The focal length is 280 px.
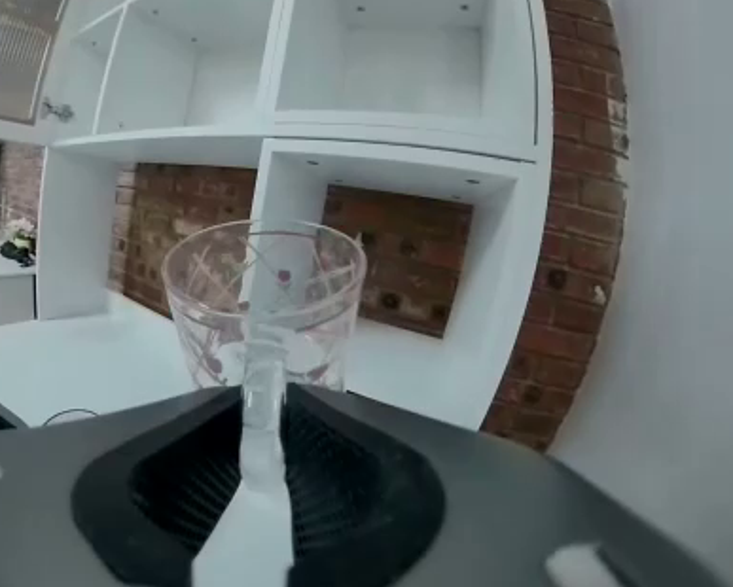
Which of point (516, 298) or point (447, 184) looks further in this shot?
point (447, 184)

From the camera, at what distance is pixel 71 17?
0.26m

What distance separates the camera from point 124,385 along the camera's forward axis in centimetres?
46.8

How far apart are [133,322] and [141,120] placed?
592mm

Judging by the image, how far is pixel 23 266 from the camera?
714mm

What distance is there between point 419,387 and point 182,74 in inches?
31.79

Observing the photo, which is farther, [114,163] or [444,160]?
[114,163]

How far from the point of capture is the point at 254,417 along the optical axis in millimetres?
102

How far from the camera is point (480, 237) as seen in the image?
39.9 centimetres

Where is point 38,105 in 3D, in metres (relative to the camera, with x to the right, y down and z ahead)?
(-0.761, -0.447, 0.299)

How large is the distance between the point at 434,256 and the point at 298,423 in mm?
528

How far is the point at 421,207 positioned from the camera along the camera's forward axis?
576mm

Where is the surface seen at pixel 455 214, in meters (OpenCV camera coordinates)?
(0.178, -0.147, 0.567)

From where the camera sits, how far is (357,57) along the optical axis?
0.46 metres

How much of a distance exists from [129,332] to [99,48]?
850mm

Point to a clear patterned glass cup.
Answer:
(266, 296)

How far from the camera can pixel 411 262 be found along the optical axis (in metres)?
0.60

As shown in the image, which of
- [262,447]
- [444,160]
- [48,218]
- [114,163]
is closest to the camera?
[262,447]
